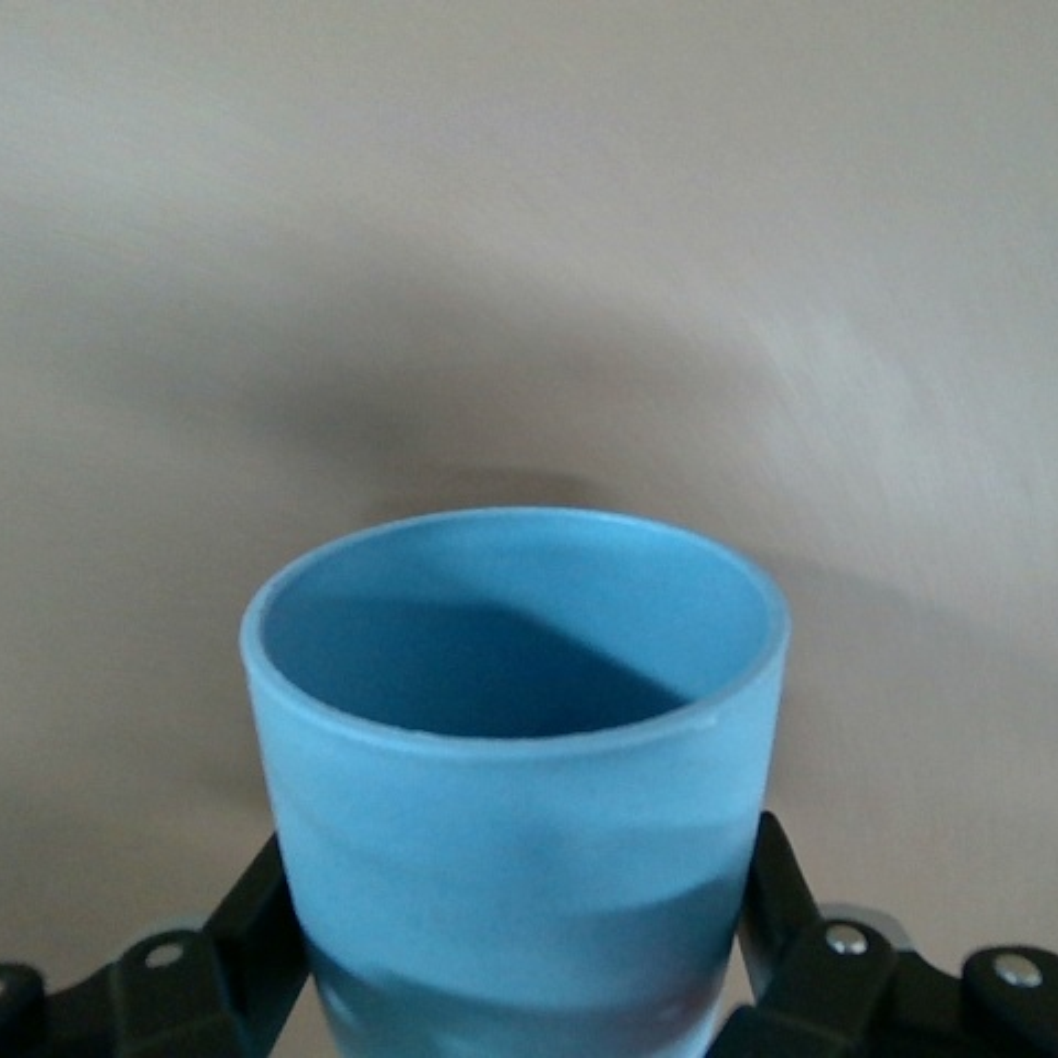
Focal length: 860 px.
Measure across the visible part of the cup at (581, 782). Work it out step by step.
Real size: about 6.9 cm
Edge pixels: (267, 782), (765, 782)
Size in the image = 765 - 267 = 498 px
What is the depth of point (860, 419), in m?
0.19
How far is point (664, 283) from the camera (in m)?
0.19
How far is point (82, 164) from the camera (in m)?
0.20
